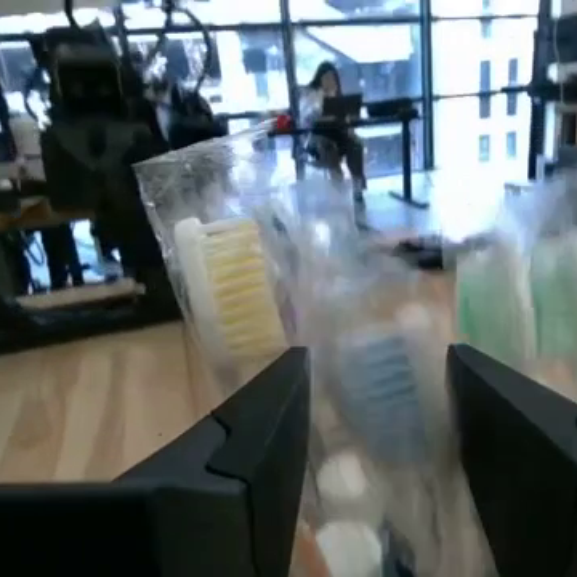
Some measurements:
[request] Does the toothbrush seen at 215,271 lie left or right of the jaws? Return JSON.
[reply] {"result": "left"}
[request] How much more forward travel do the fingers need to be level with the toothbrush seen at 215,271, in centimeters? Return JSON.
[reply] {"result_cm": 5.5}
